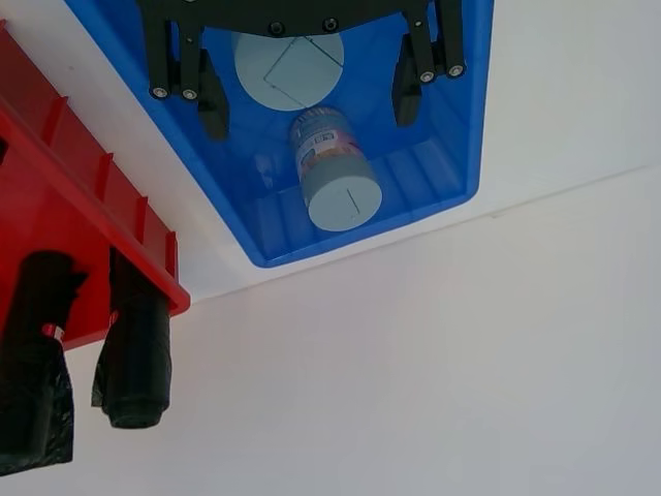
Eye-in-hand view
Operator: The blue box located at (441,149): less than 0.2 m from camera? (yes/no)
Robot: No.
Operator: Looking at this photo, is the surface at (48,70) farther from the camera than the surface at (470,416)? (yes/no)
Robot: No.
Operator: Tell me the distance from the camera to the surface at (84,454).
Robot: 0.383 m.
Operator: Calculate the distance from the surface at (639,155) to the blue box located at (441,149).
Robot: 0.249 m.
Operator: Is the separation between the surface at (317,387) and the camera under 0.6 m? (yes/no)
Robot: Yes.
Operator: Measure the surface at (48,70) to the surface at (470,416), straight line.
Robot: 0.381 m.
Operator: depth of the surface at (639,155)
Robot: 0.405 m.
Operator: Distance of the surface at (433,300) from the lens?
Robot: 0.395 m.
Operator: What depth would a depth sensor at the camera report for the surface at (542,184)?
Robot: 0.411 m.
